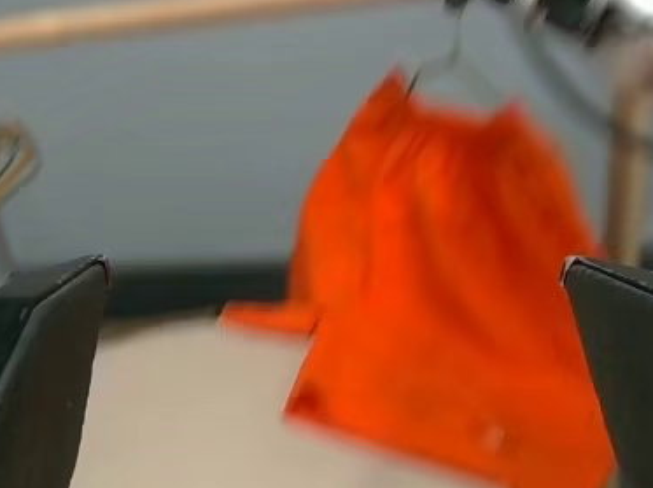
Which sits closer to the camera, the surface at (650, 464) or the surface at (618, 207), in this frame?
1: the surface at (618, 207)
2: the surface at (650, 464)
2
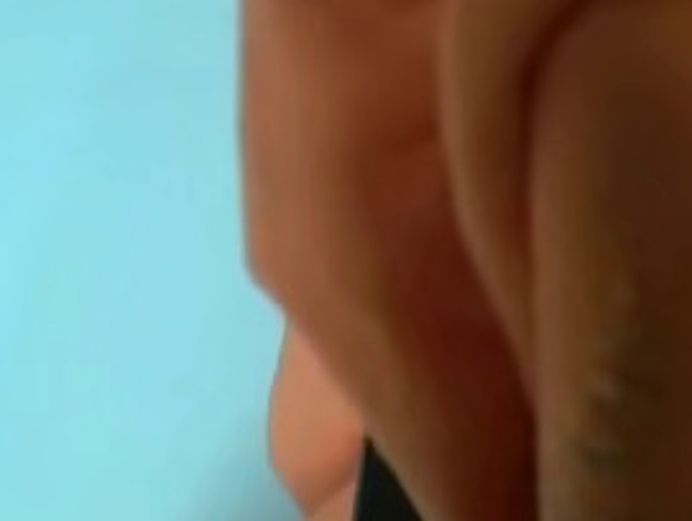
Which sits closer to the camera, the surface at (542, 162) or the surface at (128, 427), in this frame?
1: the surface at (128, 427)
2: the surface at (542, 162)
2
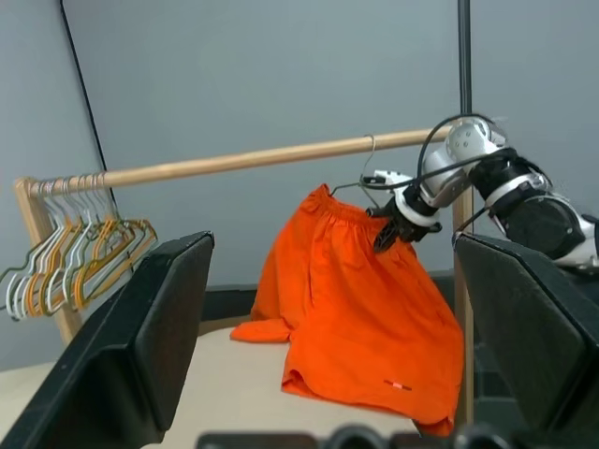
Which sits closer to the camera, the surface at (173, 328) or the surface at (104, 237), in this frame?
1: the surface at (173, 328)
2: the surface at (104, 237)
1
